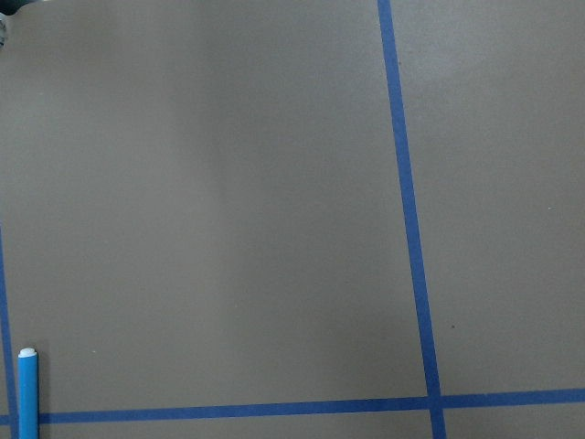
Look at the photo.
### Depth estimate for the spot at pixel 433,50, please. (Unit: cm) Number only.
33.8

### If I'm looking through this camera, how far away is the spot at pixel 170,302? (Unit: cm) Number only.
37.9

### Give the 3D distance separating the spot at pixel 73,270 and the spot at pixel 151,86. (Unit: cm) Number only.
18.9

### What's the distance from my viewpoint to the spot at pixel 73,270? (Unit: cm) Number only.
40.1

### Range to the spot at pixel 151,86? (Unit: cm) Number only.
39.0

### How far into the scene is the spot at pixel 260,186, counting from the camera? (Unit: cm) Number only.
36.5

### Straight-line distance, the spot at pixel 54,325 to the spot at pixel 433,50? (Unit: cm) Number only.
42.1

